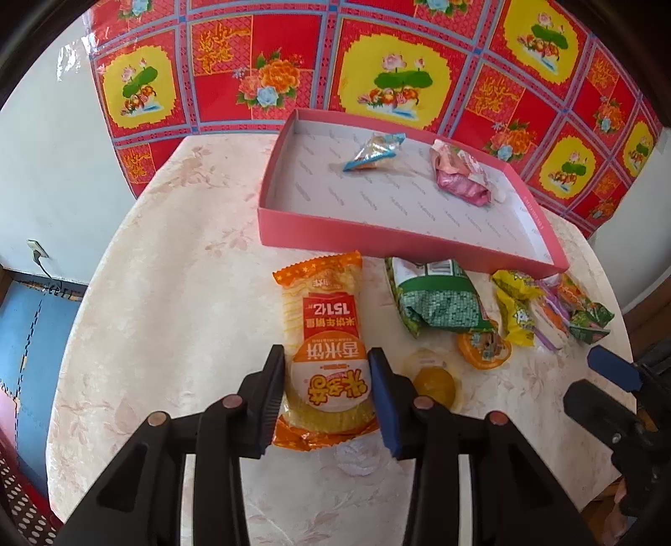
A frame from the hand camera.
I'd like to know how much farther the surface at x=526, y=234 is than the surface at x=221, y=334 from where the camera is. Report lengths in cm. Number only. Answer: 9.2
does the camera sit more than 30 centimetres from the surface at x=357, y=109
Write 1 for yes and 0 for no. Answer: 0
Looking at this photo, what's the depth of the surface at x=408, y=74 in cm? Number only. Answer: 18.4
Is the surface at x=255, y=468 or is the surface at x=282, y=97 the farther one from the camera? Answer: surface at x=282, y=97
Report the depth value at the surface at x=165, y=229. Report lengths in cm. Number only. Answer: 16.0
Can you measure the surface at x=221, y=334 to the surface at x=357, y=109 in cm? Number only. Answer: 25.5
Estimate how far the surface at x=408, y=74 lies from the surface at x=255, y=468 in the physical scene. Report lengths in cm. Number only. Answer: 33.8
